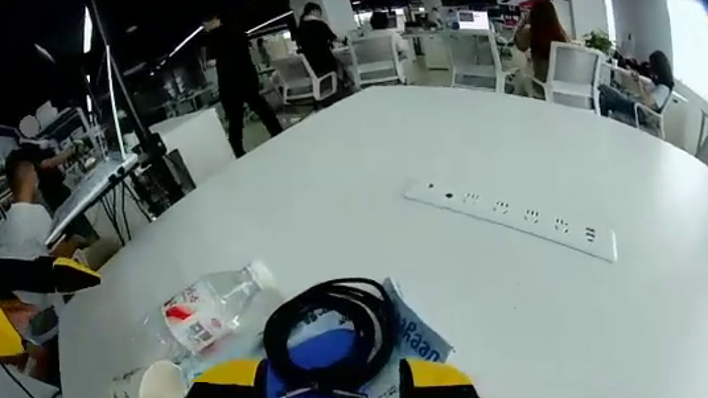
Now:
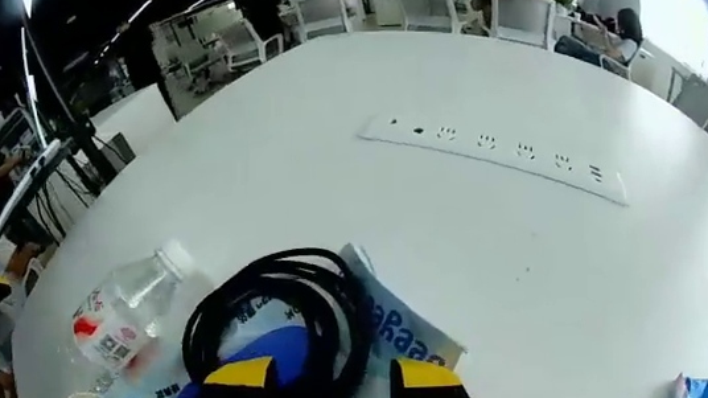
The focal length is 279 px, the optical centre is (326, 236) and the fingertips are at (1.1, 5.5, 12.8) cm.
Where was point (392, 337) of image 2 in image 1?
[409, 339]
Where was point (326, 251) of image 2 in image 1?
[373, 281]
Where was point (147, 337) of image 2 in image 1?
[227, 329]
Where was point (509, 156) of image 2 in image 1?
[517, 220]
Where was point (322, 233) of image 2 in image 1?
[369, 268]
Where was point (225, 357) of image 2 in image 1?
[291, 347]
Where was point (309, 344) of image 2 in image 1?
[354, 341]
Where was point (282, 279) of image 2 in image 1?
[338, 298]
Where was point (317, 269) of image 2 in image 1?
[364, 293]
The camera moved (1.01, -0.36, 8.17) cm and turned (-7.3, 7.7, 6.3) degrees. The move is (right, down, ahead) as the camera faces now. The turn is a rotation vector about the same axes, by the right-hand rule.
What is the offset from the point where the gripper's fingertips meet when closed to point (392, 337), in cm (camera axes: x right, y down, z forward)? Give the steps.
Same point in image 1: (409, 339)
Lens distortion: too large to triangulate
Estimated depth ≈ 12.7 cm
Right of the camera ≈ 3.2 cm
Down from the camera ≈ 4.9 cm
From the fingertips = (right, down, depth) - fingertips = (3.2, 4.9, 12.7) - (1.1, 5.5, 12.8) = (2.1, -0.6, -0.1) cm
Between the fingers? maybe
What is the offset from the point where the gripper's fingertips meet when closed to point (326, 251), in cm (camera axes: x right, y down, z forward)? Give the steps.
Same point in image 1: (373, 281)
Lens distortion: too large to triangulate
Estimated depth ≈ 16.8 cm
Right of the camera = (x - centre x) · depth / focal length = (326 - 326) · 16.8 / 279 = 0.0 cm
Down from the camera = (y - centre y) · depth / focal length = (251 - 236) · 16.8 / 279 = 0.9 cm
From the fingertips = (right, down, depth) - fingertips = (0.0, 0.9, 16.8) - (1.1, 5.5, 12.8) = (-1.1, -4.6, 4.0) cm
Between the fingers? no
